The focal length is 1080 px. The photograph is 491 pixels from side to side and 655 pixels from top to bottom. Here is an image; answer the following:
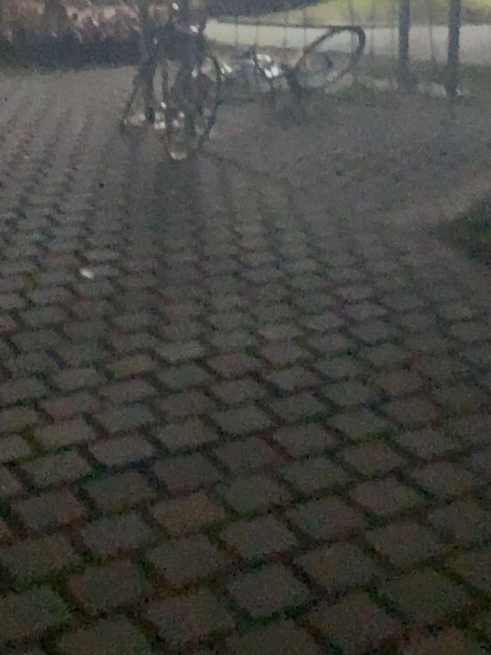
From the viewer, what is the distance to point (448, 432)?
325 centimetres

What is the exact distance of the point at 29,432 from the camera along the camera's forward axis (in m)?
3.24

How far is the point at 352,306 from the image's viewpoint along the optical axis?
4237mm

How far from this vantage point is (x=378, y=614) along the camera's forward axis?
7.84 feet

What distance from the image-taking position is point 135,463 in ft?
10.0

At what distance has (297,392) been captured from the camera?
350 centimetres

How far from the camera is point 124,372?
3654mm

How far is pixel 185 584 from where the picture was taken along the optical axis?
2501 millimetres
